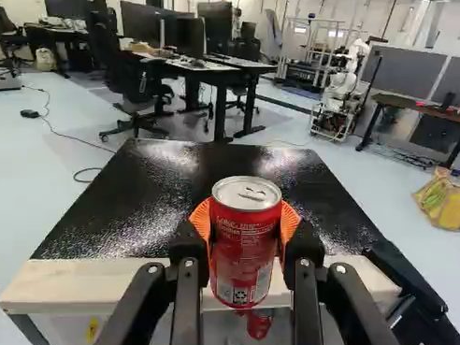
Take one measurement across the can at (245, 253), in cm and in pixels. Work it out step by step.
Physical span ≈ 11.5 cm
Opposite edges: (245, 176), (245, 308)
Span in pixels = 308 - 176 = 132 px
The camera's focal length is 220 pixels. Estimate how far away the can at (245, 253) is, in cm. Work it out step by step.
Distance from the camera = focal length · physical span / span in pixels = 220 · 11.5 / 132 = 19.2 cm
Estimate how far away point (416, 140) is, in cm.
283.6
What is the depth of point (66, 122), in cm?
244.5
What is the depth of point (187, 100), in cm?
337.8
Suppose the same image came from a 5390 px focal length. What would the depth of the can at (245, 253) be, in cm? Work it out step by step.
Distance from the camera = focal length · physical span / span in pixels = 5390 · 11.5 / 132 = 469.6 cm
